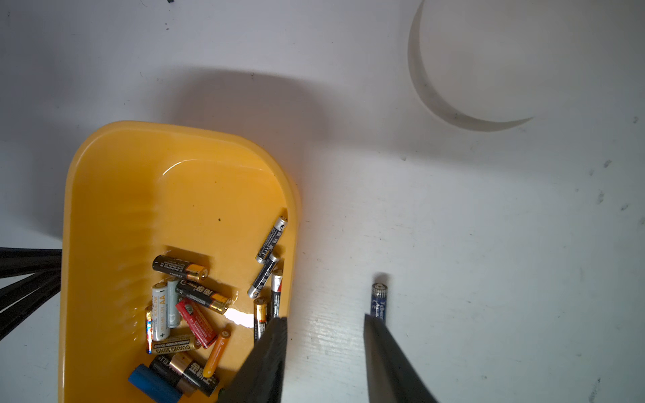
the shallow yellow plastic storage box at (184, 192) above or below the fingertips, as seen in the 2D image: Above
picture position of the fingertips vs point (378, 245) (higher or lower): Lower
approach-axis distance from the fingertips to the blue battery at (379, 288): 0.08 meters
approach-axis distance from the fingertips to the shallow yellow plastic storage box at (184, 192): 0.13 meters
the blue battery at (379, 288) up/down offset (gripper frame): Down by 0.06 meters
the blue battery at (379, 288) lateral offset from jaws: Right by 0.05 meters
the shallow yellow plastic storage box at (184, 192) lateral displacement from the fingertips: Left by 0.13 meters
